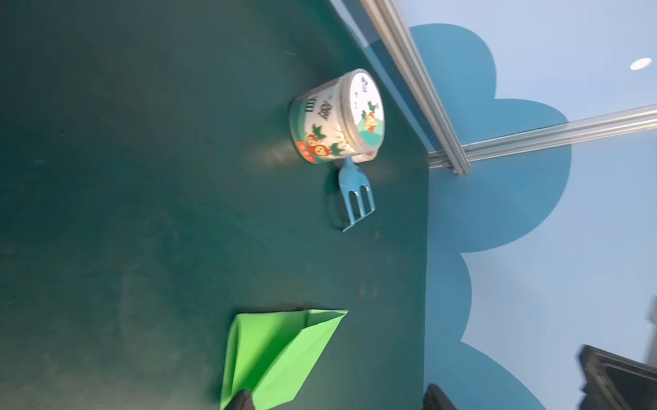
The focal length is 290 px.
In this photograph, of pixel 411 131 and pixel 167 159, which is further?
pixel 411 131

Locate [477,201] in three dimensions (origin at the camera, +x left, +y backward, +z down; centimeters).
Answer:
(-38.1, -71.8, -0.6)

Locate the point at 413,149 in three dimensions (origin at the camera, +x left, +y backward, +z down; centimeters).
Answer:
(-20.2, -68.0, -11.9)

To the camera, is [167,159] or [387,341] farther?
[387,341]

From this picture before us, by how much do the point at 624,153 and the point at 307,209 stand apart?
0.706m

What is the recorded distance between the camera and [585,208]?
60.4 centimetres

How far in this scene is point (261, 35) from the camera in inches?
12.60

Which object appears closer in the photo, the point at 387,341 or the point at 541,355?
the point at 387,341

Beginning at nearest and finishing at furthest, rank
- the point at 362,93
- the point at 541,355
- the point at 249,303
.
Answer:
the point at 249,303 → the point at 362,93 → the point at 541,355

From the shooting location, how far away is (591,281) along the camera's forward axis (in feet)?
1.863

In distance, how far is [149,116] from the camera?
223 millimetres

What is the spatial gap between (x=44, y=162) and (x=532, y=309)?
0.795 metres

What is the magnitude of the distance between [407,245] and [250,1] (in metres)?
0.493

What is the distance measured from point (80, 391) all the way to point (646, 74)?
860mm

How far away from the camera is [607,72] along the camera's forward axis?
1.683 feet

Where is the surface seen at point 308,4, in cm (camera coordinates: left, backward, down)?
(2.5, -39.1, -24.3)

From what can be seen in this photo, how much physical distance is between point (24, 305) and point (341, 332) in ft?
1.073

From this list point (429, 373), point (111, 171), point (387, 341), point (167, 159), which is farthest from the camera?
point (429, 373)

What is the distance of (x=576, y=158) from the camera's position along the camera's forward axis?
24.92 inches

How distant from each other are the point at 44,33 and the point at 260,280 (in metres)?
0.223

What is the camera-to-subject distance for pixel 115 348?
19.3 centimetres

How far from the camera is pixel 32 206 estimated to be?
170mm

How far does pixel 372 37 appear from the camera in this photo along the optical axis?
19.31 inches
